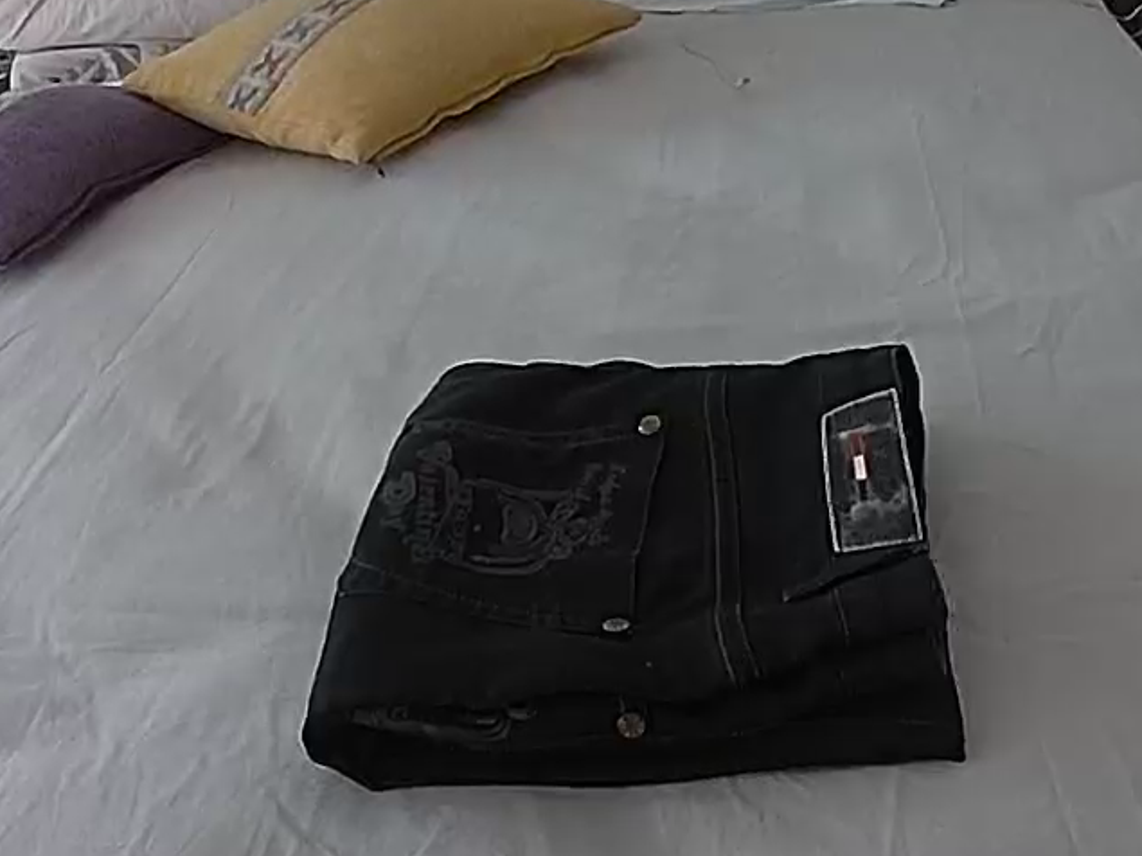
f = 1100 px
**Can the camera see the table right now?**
no

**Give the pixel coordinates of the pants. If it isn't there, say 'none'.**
(641,605)

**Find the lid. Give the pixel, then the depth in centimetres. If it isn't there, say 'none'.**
none

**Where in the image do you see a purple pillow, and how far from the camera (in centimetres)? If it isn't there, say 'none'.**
(2,182), 79.6 cm

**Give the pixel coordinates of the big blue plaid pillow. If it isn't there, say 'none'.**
none

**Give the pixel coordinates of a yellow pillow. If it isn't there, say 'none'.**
(380,56)

